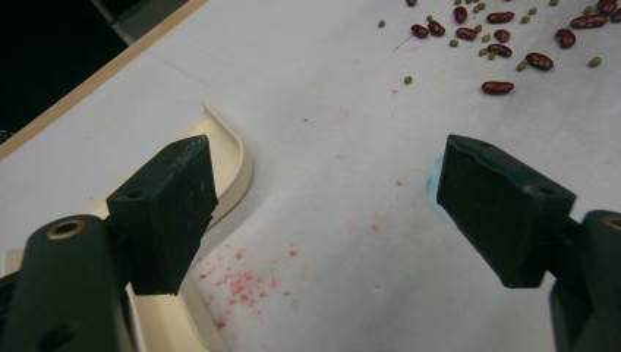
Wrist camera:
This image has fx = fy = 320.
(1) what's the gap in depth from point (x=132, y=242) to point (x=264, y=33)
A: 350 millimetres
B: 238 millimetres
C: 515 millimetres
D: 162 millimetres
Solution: B
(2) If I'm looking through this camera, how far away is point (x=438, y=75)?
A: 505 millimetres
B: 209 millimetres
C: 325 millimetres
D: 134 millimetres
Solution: B
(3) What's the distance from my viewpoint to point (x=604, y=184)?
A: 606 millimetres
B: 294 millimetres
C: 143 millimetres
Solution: C
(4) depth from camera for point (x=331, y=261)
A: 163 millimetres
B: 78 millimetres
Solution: A
